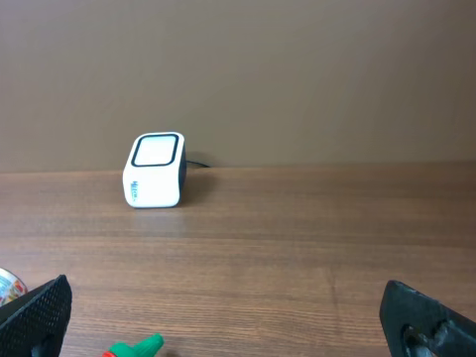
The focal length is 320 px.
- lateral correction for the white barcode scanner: left
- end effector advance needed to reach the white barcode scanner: 38.6 centimeters
